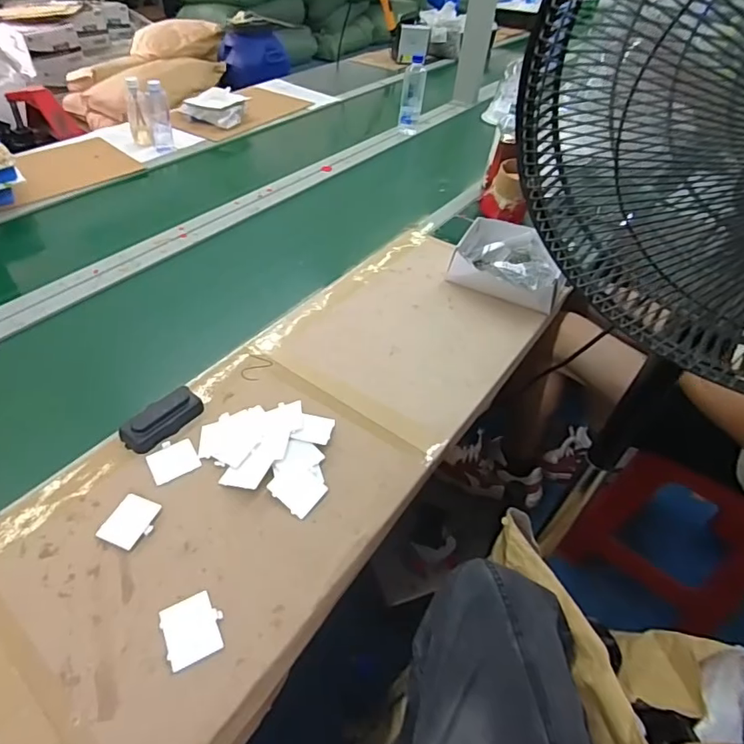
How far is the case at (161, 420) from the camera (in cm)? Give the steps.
Opposite edges: (124, 445), (197, 395)
Real size ≈ 11.5 cm
Size in pixels = √((197 - 124)² + (445 - 395)²) = 88 px
Focal length ≈ 500 px
Depth = focal length · real size / size in pixels = 500 · 11.5 / 88 = 65.3 cm
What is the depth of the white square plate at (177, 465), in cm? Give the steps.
Opposite edges: (150, 472), (196, 451)
Real size ≈ 6.3 cm
Size in pixels = √((196 - 150)² + (472 - 451)²) = 51 px
Depth = focal length · real size / size in pixels = 500 · 6.3 / 51 = 61.8 cm
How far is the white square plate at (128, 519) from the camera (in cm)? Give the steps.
Opposite edges: (149, 500), (111, 545)
Real size ≈ 6.5 cm
Size in pixels = √((149 - 111)² + (545 - 500)²) = 59 px
Depth = focal length · real size / size in pixels = 500 · 6.5 / 59 = 55.1 cm
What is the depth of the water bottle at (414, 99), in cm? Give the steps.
Opposite edges: (418, 54), (407, 134)
Real size ≈ 23.7 cm
Size in pixels = √((418 - 407)² + (134 - 54)²) = 81 px
Depth = focal length · real size / size in pixels = 500 · 23.7 / 81 = 146.3 cm
